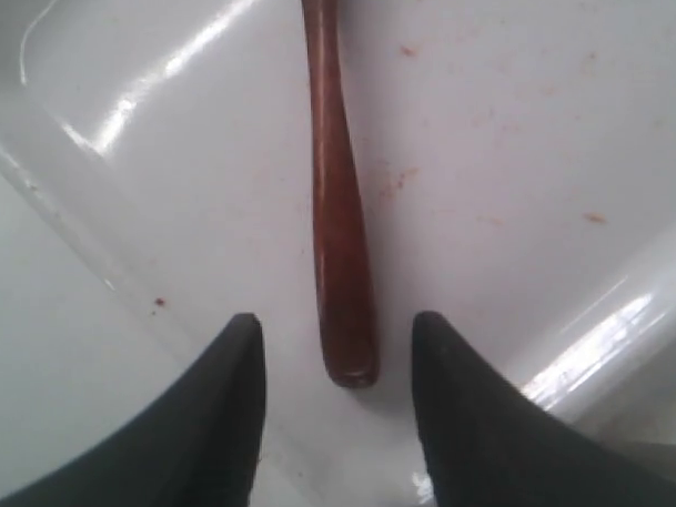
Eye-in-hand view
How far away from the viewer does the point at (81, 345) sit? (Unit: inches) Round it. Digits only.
7
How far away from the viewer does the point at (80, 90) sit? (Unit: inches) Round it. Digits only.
6
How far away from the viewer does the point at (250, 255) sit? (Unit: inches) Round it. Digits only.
6
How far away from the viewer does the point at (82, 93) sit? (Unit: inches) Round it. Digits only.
6
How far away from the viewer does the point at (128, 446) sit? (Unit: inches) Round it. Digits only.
3
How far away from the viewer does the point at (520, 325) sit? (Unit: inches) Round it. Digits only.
6
